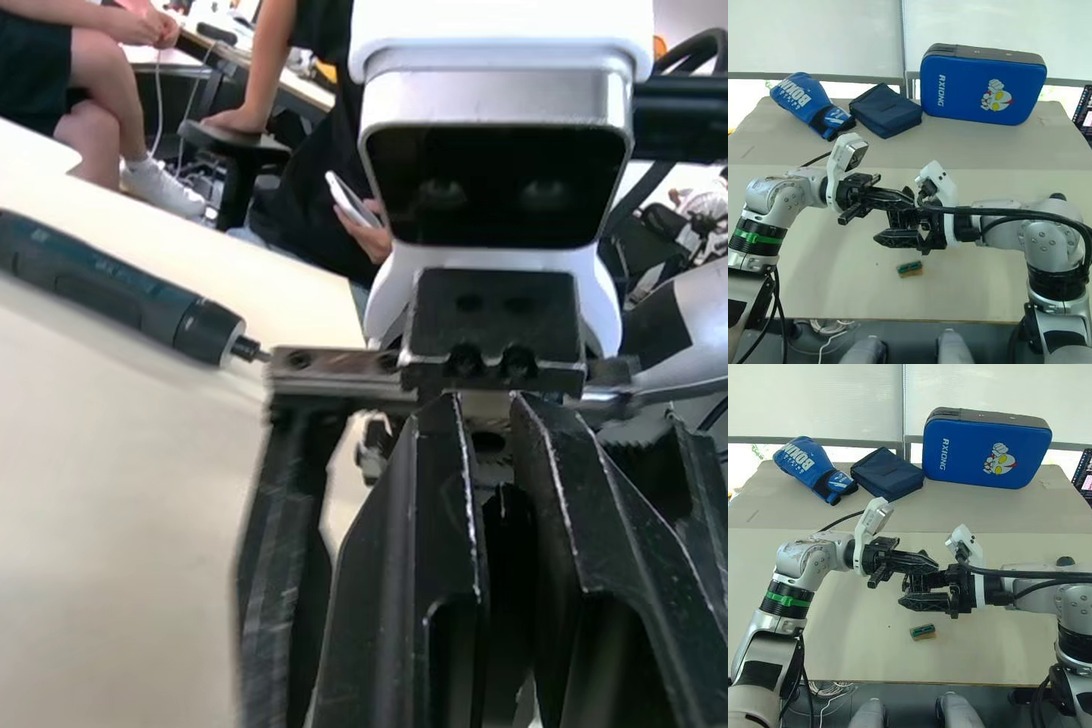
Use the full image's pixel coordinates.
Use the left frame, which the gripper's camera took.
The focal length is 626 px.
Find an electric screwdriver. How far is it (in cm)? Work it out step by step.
Pixel: (100, 291)
Edge pixels: (102, 314), (126, 263)
Size in pixels = sqrt((126 - 102)^2 + (314 - 263)^2) = 56 px
True size: about 3.6 cm
Depth = focal length * true size / size in pixels = 626 * 3.6 / 56 = 40.2 cm
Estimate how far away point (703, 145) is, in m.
0.111
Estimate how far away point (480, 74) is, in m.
0.088
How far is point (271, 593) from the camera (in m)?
0.098
